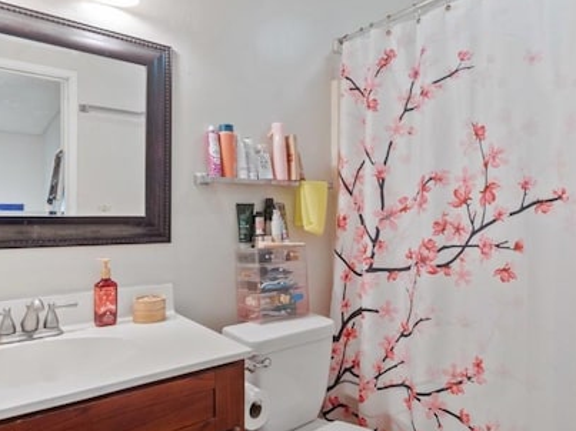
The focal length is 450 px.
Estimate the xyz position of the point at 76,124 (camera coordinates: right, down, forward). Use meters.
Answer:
(-0.65, -0.28, 1.48)

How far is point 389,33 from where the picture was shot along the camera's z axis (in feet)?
5.70

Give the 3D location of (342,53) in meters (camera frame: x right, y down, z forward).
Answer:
(0.24, -0.71, 2.00)

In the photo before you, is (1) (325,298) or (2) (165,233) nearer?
(2) (165,233)

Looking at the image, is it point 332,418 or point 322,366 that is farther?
point 332,418

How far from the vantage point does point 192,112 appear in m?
1.67

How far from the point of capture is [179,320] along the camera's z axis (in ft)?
4.95

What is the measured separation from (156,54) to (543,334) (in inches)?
59.9

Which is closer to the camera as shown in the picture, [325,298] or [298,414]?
[298,414]

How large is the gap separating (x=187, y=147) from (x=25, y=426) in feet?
3.26

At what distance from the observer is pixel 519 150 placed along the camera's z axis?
52.0 inches

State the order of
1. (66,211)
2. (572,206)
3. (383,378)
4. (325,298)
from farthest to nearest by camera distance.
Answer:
(325,298) → (383,378) → (66,211) → (572,206)

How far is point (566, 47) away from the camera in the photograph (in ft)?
3.99

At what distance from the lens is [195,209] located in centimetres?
168

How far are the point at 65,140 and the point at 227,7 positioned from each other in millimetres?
785

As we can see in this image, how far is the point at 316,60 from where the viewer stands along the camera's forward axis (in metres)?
2.02

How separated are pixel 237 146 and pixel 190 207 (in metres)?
0.28

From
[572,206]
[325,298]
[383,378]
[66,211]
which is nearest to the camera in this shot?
[572,206]

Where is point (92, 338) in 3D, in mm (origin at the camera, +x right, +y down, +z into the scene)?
(-538, 344, 1312)

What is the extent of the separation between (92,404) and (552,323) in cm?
120

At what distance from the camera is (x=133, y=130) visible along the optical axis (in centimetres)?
156

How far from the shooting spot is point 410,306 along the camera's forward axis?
162 centimetres

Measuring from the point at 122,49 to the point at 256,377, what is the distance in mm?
1155
